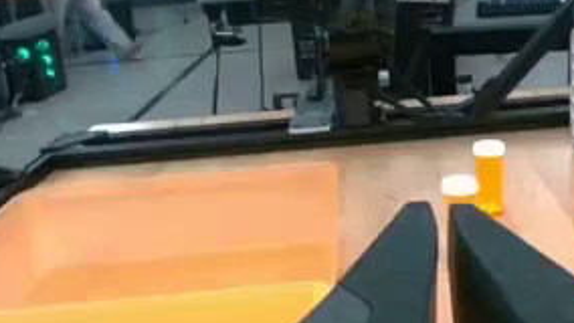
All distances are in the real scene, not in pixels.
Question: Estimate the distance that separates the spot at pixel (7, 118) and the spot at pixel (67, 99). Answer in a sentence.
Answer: The Euclidean distance from the spot at pixel (7, 118) to the spot at pixel (67, 99) measures 15.6 in.

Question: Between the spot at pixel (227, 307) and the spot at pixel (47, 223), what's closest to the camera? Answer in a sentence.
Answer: Between the spot at pixel (227, 307) and the spot at pixel (47, 223), the one more in the foreground is the spot at pixel (227, 307).

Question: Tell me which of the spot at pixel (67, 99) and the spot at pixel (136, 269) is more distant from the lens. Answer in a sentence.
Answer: Seen from the camera, of the spot at pixel (67, 99) and the spot at pixel (136, 269) the further one is the spot at pixel (67, 99).

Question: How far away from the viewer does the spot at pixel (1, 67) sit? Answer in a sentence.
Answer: In camera coordinates, the spot at pixel (1, 67) has a depth of 176.1 in.

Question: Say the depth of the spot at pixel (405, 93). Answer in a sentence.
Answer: The spot at pixel (405, 93) lies at roughly 34.2 in from the camera.

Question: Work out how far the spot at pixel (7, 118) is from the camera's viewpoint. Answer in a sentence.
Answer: From the look of it, the spot at pixel (7, 118) is 174.7 in from the camera.

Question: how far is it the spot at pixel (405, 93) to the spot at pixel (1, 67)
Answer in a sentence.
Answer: The direct distance between the spot at pixel (405, 93) and the spot at pixel (1, 67) works out to 163.2 in.

